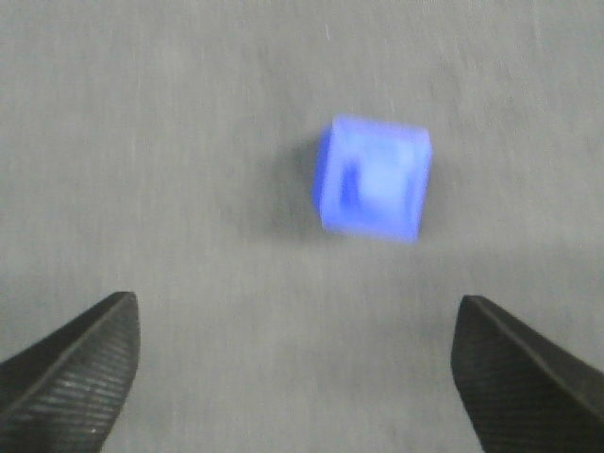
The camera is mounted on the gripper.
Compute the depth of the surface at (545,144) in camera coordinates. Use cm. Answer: about 29.1 cm
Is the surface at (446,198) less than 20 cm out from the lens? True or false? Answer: false
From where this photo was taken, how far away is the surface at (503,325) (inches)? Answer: about 3.9 in
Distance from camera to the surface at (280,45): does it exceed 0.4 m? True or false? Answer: false
